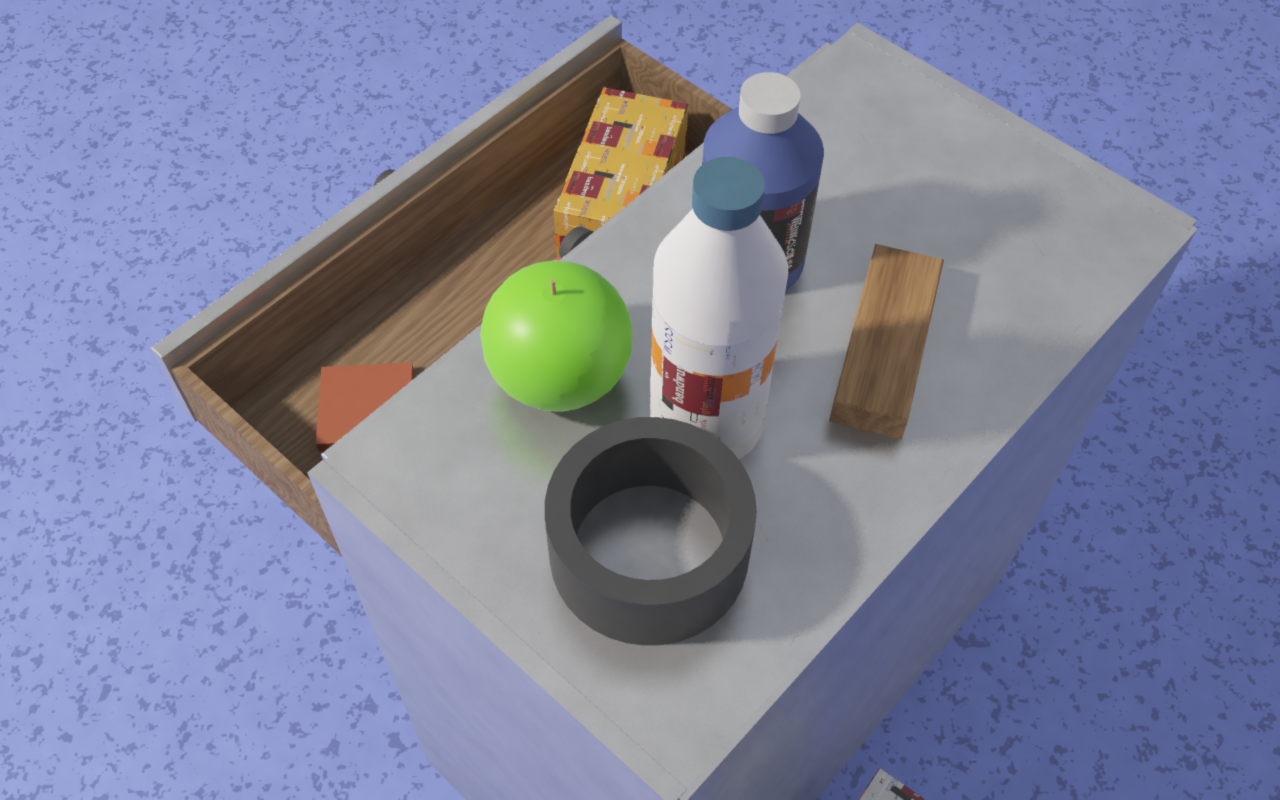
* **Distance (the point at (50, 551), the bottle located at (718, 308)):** 33.8 inches.
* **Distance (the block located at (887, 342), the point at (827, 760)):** 15.3 inches.
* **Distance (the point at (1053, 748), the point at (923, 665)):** 5.1 inches.
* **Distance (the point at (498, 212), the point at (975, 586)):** 18.9 inches.
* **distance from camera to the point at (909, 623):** 33.1 inches.
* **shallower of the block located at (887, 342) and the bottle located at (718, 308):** The bottle.
